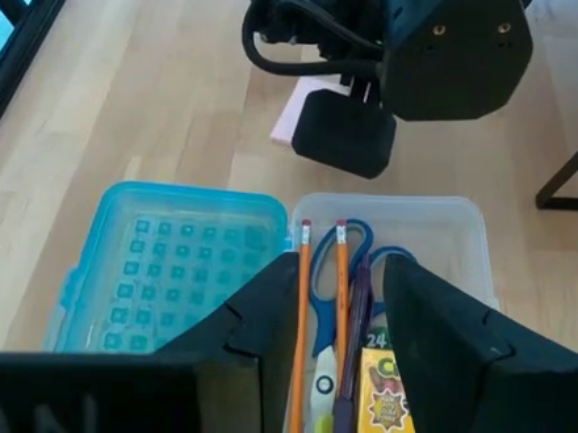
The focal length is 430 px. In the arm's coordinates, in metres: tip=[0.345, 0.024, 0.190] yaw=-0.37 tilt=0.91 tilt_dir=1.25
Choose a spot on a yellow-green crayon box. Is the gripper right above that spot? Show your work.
Yellow-green crayon box: at (380, 387)
Going straight down, the gripper lands at: (340, 386)
Error right in the picture ~ 0.023 m
Error up in the picture ~ -0.003 m
Picture right, in the arm's axes = (cos(yaw), sin(yaw)) = (cos(-0.37), sin(-0.37)) = (0.932, -0.362)
Picture up, in the arm's axes = (-sin(yaw), cos(yaw)) = (0.362, 0.932)
Move = error right * picture right + error up * picture up = 0.023 * (0.932, -0.362) + (-0.003) * (0.362, 0.932) = (0.020, -0.011) m
Target = tip + move = (0.345, 0.024) + (0.020, -0.011) = (0.365, 0.013) m
Length of the move = sqrt(0.020**2 + (-0.011)**2) = 0.023 m
Lined up (within 0.02 m)? 0.023 >= 0.02, so no
